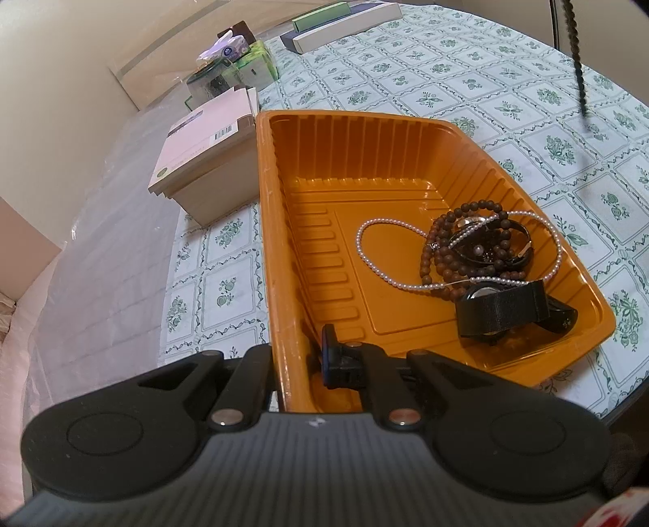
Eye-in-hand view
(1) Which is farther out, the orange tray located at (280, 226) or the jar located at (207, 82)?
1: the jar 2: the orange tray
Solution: 1
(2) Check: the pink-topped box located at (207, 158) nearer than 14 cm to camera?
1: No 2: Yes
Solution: 1
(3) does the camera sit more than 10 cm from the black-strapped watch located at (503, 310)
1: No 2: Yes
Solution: 2
